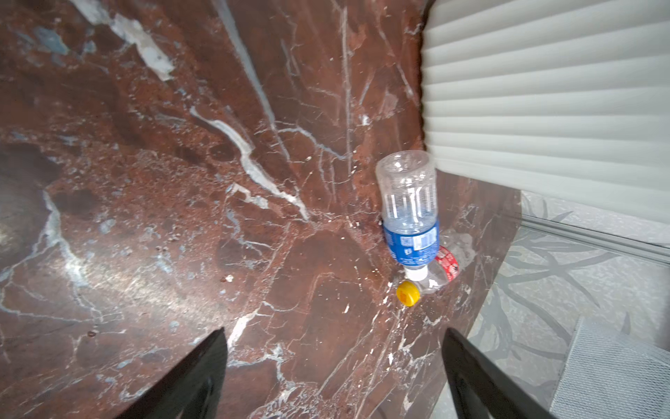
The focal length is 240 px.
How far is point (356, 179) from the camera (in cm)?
26.4
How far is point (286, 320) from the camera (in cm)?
24.8
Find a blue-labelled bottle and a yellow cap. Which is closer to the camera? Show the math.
Blue-labelled bottle: pixel (406, 170), depth ≈ 24.4 cm
Yellow cap: pixel (408, 293), depth ≈ 32.3 cm
Compare the depths: 24.4 < 32.3
Closer: blue-labelled bottle
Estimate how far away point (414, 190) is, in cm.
24.5
